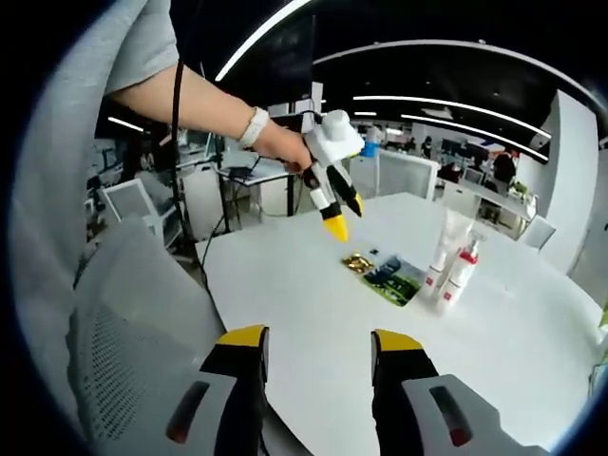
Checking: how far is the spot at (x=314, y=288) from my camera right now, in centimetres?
Roughly 39.1 centimetres.
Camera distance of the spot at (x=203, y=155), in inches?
It's about 46.7 inches away.
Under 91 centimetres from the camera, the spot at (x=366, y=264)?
yes
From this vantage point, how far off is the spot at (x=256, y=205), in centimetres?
Depth: 214.9 centimetres.
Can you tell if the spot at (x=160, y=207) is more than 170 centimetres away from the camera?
no
